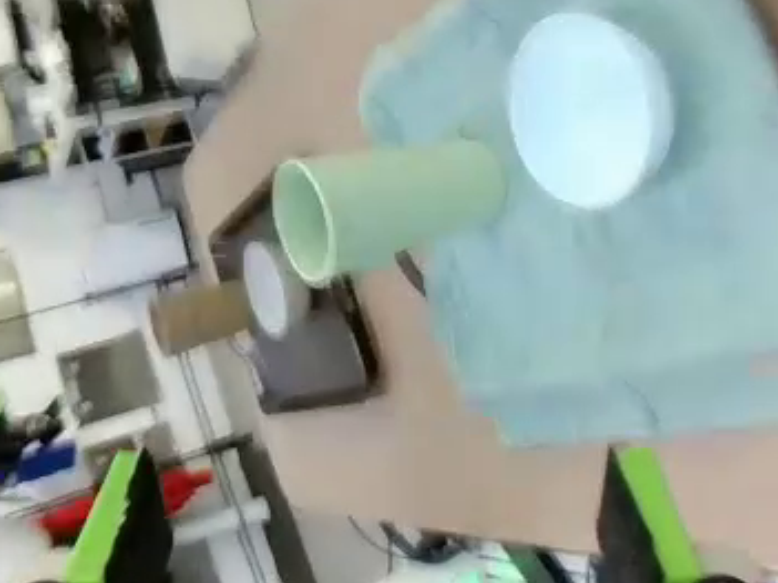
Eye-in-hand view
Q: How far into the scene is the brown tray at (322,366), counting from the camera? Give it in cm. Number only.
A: 99.2
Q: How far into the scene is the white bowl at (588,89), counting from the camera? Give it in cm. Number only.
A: 44.9
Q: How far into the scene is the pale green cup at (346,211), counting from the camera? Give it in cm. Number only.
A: 52.4
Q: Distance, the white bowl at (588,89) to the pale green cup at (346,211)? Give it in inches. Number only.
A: 6.8
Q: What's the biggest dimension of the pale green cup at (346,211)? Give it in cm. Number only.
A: 17.0
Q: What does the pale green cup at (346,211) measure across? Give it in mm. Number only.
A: 74
